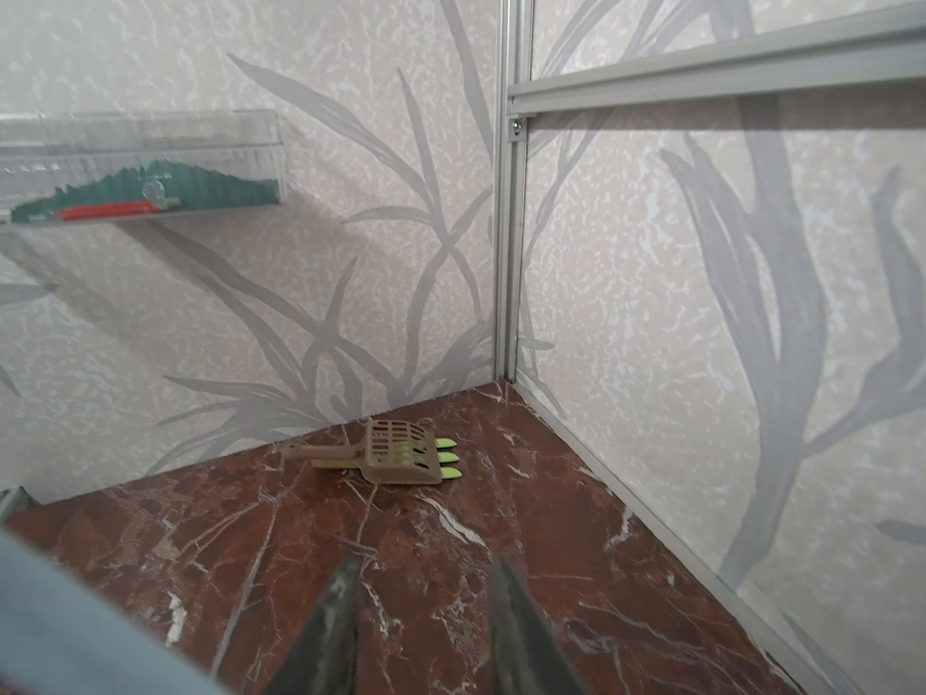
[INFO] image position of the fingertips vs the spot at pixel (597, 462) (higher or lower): lower
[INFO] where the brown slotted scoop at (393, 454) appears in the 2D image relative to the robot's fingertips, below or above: above
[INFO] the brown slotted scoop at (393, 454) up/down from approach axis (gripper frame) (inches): down 9.2
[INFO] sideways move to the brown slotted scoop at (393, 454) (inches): left 1.5
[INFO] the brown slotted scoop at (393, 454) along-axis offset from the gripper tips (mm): 312
